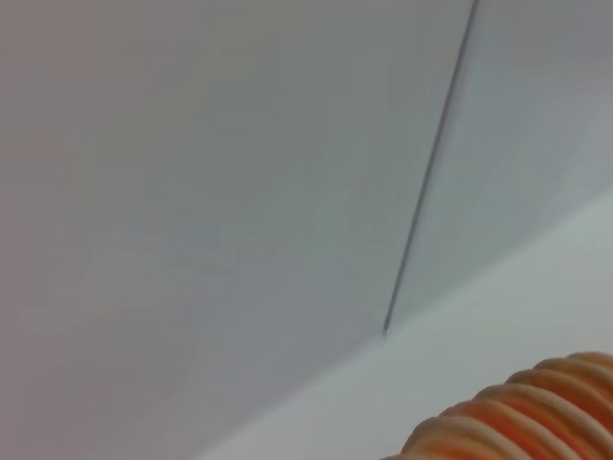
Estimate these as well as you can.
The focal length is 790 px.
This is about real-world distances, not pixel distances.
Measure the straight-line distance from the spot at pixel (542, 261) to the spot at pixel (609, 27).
The spot at pixel (542, 261) and the spot at pixel (609, 27) sit about 0.185 metres from each other.
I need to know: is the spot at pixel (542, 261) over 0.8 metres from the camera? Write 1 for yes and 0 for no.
0
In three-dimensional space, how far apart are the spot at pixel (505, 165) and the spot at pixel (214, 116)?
The direct distance between the spot at pixel (505, 165) and the spot at pixel (214, 116) works out to 0.273 metres.
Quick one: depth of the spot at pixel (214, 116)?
The z-distance from the camera to the spot at pixel (214, 116) is 0.305 metres.
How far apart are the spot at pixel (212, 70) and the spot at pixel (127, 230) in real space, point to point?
As the crow flies, the spot at pixel (212, 70) to the spot at pixel (127, 230) is 0.068 metres.
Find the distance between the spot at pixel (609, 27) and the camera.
Along the camera's viewing axis, the spot at pixel (609, 27) is 0.540 metres out.
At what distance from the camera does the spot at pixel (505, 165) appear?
Seen from the camera, the spot at pixel (505, 165) lies at a depth of 0.522 metres.
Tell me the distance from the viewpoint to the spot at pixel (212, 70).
The depth of the spot at pixel (212, 70) is 0.293 metres.
